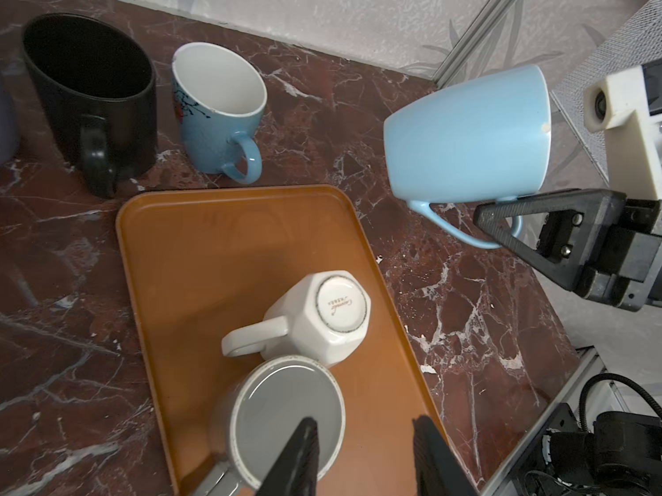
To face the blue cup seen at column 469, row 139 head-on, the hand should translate 0.071 metres to the right and 0.069 metres up.
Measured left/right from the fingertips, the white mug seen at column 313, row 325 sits 0.038 metres to the left.
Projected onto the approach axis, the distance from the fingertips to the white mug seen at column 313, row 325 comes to 0.125 metres.
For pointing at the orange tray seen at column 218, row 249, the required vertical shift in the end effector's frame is down.
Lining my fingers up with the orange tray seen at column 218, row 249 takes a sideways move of 0.155 metres to the left.
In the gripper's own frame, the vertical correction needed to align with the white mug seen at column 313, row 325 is 0.054 metres down.
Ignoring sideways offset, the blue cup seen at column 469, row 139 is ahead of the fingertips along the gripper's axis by 0.147 metres.
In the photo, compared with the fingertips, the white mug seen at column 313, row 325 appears higher.
